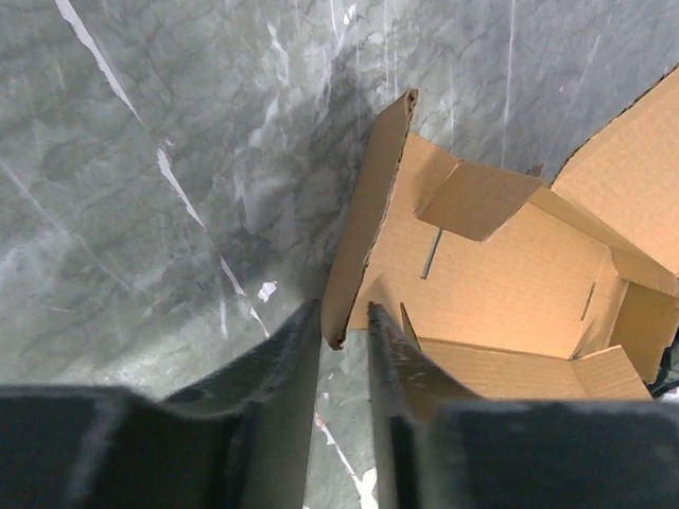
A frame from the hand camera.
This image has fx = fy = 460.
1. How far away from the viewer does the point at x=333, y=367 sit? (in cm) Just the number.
20.4
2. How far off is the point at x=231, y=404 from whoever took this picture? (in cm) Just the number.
7.2
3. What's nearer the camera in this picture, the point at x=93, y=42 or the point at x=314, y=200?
point at x=93, y=42
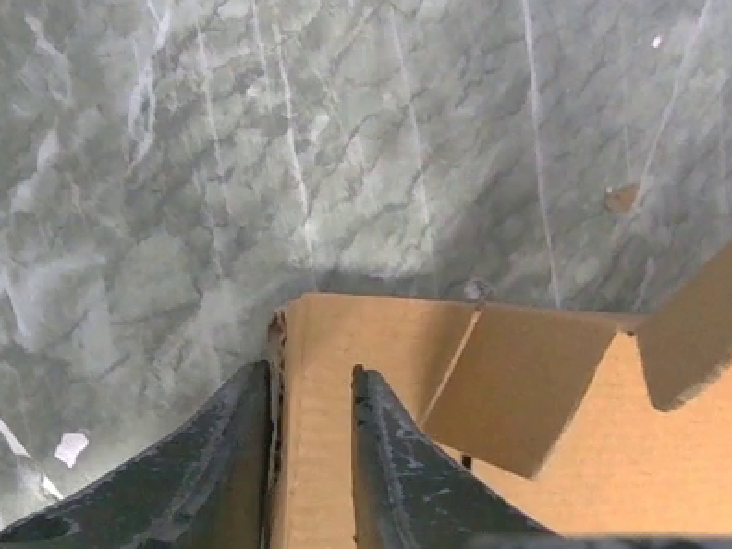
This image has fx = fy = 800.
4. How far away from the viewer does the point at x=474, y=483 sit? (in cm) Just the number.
9.2
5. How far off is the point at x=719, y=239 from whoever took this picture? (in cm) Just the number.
26.6
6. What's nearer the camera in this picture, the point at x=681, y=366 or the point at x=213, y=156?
point at x=681, y=366
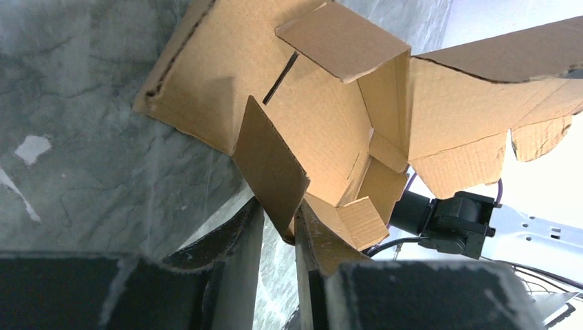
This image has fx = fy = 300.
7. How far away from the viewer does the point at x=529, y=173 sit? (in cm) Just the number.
60.6
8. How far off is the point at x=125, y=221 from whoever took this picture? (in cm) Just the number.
10.8
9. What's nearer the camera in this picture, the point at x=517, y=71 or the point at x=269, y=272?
point at x=517, y=71
